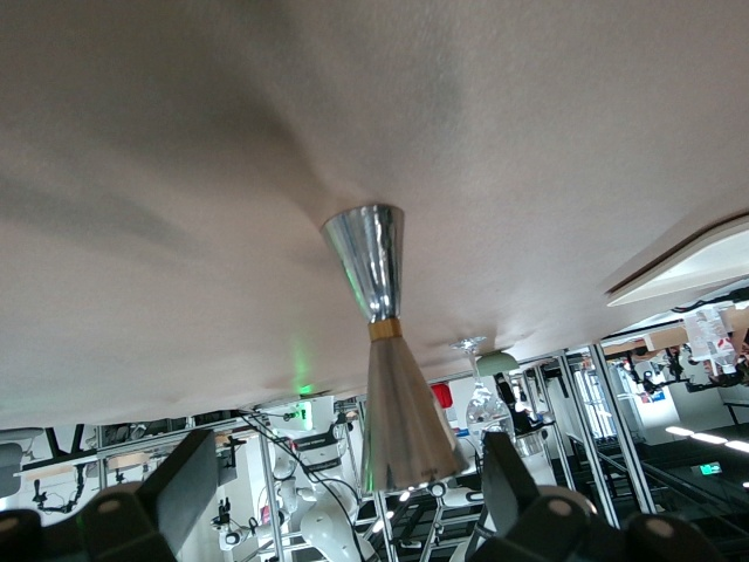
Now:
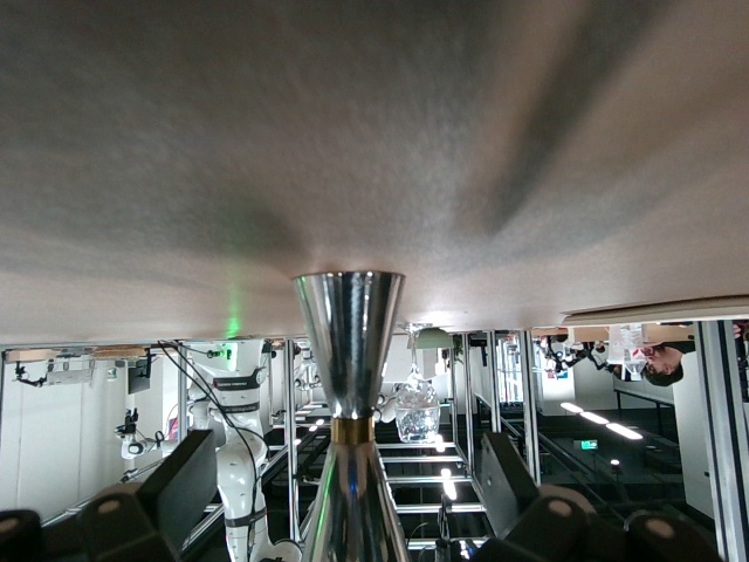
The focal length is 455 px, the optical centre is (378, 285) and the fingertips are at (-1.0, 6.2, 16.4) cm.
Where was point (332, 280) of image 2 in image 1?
[350, 218]
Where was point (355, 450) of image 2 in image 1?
[389, 346]
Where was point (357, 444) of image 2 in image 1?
[390, 341]
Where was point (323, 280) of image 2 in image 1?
[342, 219]
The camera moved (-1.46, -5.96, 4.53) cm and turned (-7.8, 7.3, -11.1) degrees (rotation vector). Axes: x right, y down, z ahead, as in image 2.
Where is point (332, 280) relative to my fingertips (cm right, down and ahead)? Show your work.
Match in image 1: (350, 218)
Lens distortion: small
Without the rotation = (350, 218) rotated by (7.8, -7.3, 11.1) degrees = (310, 142)
Shift in y = 142 - 280 = -138 px
Pixels from centre = 142 - 285 = -143 px
Depth = (focal length × move down - pixels from centre × move ahead) / shift = (455 × (-5.96) - (-143) × 4.53) / (-138) = (-2711.8 - (-647.79)) / (-138) = -2064.01 / (-138) = 15.0 cm
Right of the camera = (x - centre x) × depth / focal length = (332 - 378) × 15.0 / 455 = -1.5 cm
Down from the camera = (y - centre y) × depth / focal length = (280 - 285) × 15.0 / 455 = -0.2 cm
Offset = (right, down, depth) - fingertips = (-1.5, -0.2, 15.0) - (-1.0, 6.2, 16.4) = (-0.5, -6.4, -1.4) cm
Between the fingers? no
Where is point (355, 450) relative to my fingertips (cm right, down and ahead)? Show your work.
Match in image 1: (389, 346)
Lens distortion: small
Without the rotation = (389, 346) rotated by (7.8, -7.3, 11.1) degrees = (325, 280)
Shift in y = 280 - 450 = -170 px
Pixels from centre = 280 - 285 = -5 px
Depth = (focal length × move down - pixels from centre × move ahead) / shift = (455 × (-5.96) - (-5) × 4.53) / (-170) = (-2711.8 - (-22.65)) / (-170) = -2689.15 / (-170) = 15.8 cm
Right of the camera = (x - centre x) × depth / focal length = (355 - 378) × 15.8 / 455 = -0.8 cm
Down from the camera = (y - centre y) × depth / focal length = (450 - 285) × 15.8 / 455 = 5.7 cm
Offset = (right, down, depth) - fingertips = (-0.8, 5.7, 15.8) - (-1.0, 6.2, 16.4) = (0.2, -0.5, -0.6) cm
Between the fingers? yes
